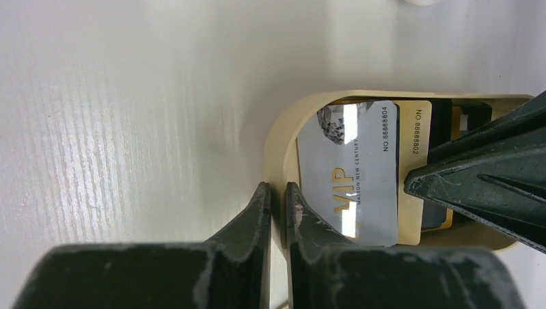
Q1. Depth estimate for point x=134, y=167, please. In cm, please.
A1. Close to 14.9 centimetres.

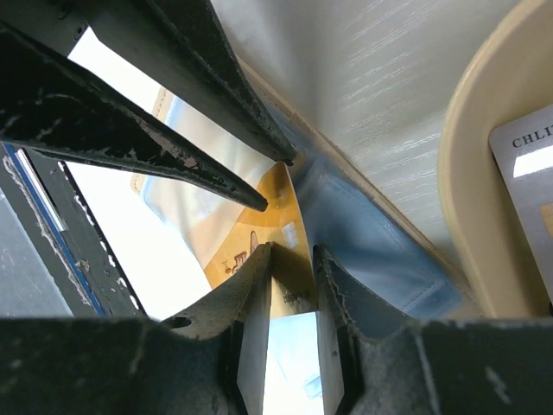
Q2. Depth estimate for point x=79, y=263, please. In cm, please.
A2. Close to 30.3 centimetres.

